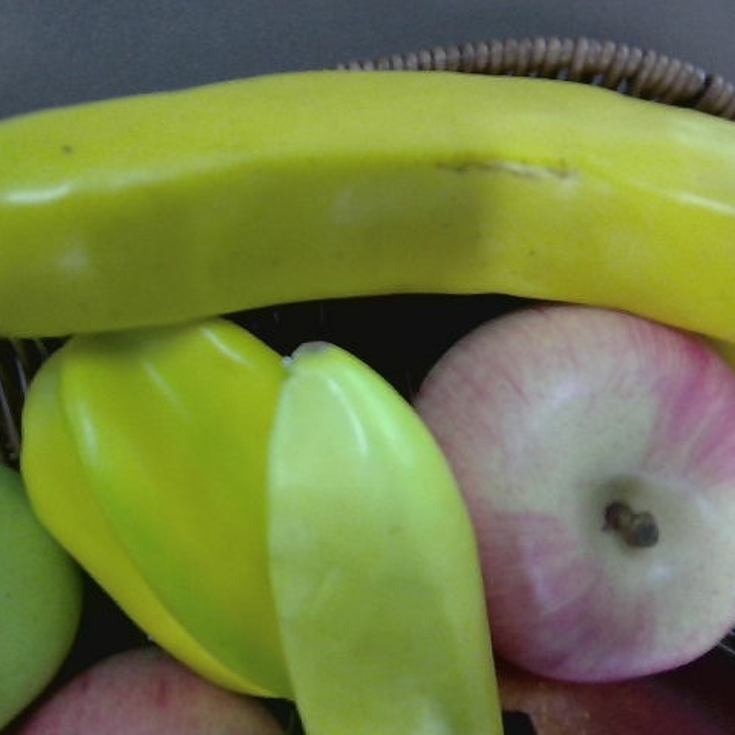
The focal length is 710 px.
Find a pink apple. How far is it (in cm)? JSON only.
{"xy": [607, 490], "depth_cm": 13.4}
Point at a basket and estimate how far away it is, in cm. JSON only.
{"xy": [547, 57], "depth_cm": 15.2}
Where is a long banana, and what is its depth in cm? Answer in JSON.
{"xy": [363, 201], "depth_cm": 11.7}
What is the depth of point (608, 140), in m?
0.120
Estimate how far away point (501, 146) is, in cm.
11.7
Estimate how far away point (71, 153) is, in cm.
11.1
